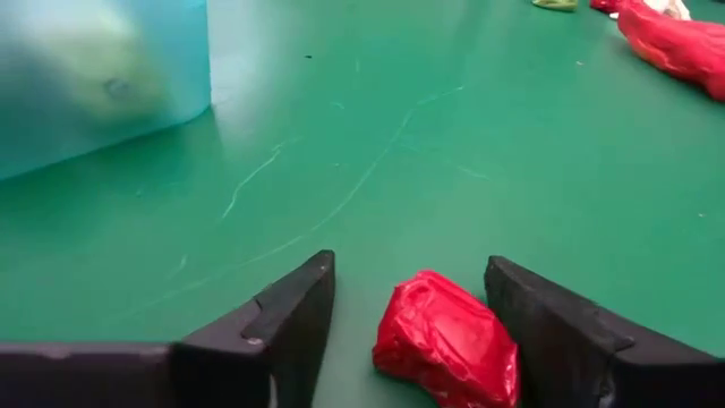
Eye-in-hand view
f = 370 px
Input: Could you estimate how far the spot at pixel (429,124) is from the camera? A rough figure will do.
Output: 7 inches
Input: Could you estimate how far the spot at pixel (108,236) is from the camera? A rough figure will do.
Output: 5 inches
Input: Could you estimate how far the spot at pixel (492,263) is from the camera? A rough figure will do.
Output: 4 inches
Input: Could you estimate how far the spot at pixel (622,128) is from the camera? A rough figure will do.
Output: 8 inches
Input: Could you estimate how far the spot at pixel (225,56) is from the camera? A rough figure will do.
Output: 8 inches
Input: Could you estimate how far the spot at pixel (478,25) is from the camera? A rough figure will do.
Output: 11 inches
